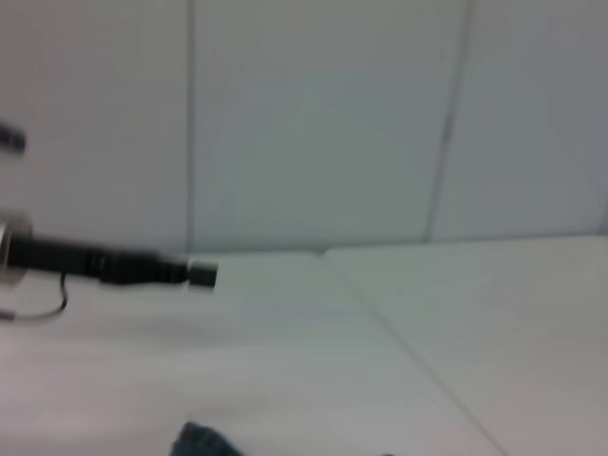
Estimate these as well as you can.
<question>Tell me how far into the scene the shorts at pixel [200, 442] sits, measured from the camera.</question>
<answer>approximately 40.9 cm</answer>
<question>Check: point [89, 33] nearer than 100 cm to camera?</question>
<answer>yes</answer>
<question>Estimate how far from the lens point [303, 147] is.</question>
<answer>approximately 79.2 cm</answer>
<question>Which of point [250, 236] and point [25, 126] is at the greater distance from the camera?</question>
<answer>point [250, 236]</answer>
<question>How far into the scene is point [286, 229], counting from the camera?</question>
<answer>approximately 84.0 cm</answer>
